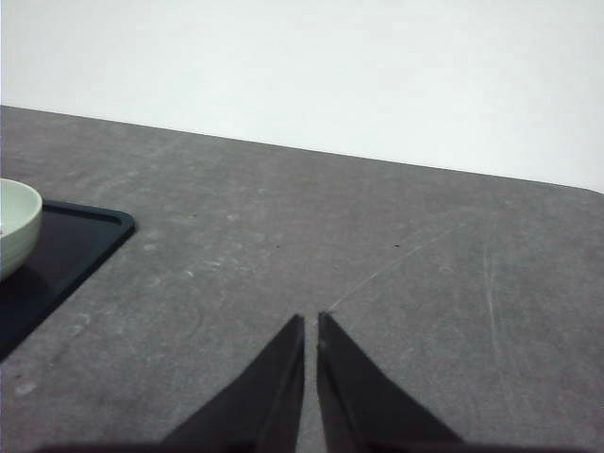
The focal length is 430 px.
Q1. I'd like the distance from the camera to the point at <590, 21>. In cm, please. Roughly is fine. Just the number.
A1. 60

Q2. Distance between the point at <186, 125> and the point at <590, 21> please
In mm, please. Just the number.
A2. 628

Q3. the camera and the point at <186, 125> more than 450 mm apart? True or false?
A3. True

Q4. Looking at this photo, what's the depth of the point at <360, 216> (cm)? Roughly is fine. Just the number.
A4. 52

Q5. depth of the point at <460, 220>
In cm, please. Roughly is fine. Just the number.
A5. 55

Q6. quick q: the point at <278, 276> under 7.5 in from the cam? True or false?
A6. False

